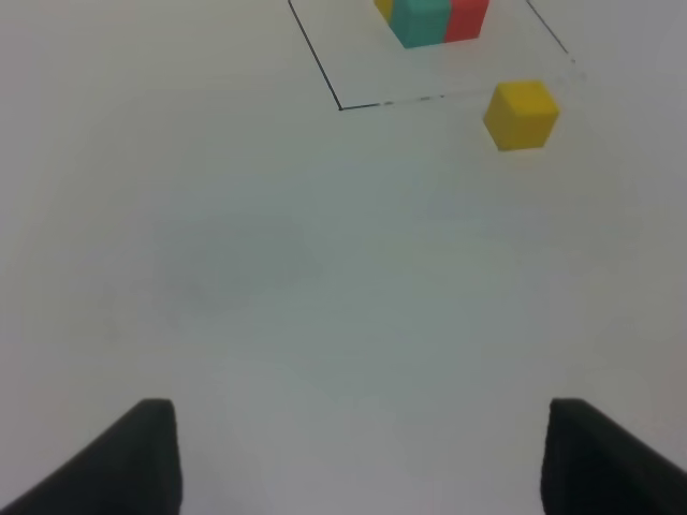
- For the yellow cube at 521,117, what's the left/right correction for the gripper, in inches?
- 5.1 inches to the right
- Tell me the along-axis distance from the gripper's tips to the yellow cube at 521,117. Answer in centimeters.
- about 39.7 centimeters
